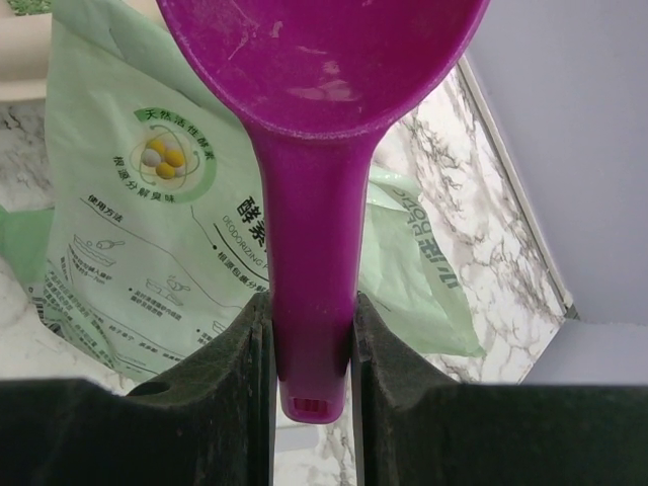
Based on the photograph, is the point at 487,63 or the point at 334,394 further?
the point at 487,63

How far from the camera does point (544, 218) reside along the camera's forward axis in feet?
2.150

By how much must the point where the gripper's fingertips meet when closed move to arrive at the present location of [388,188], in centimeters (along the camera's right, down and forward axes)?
(3.3, -4.5, 5.6)

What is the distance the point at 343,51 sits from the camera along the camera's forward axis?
8.1 cm

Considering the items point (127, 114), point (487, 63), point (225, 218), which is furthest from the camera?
point (487, 63)

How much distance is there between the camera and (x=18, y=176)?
32.5 cm

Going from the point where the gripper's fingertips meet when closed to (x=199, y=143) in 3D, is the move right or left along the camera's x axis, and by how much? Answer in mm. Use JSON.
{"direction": "left", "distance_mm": 55}

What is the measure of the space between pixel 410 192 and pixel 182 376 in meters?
0.154

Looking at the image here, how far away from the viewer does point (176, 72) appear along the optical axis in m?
0.185

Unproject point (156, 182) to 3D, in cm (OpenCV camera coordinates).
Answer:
(-8.3, -3.0, 21.8)

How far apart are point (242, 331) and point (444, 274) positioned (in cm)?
15.7

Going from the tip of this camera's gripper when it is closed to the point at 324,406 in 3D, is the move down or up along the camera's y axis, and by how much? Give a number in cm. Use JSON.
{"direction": "down", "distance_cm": 3.2}

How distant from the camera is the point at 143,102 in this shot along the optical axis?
0.643ft

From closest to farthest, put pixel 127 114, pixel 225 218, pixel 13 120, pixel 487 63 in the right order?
pixel 127 114 → pixel 225 218 → pixel 13 120 → pixel 487 63

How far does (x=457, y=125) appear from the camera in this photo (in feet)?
1.869

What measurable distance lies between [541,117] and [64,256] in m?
0.567

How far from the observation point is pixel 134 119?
0.201 metres

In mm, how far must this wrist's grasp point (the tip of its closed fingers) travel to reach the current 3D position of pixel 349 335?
29

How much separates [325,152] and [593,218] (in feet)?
2.081

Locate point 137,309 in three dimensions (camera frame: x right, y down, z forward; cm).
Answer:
(-10.5, 3.7, 24.9)

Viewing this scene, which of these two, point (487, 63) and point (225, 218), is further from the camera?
point (487, 63)

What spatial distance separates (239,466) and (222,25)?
79 mm

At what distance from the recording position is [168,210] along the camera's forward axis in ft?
0.743

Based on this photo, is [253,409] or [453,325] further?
[453,325]

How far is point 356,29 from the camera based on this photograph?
80 mm

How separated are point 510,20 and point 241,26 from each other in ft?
1.844

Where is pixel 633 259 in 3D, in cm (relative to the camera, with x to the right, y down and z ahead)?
(42.5, 2.3, 59.1)
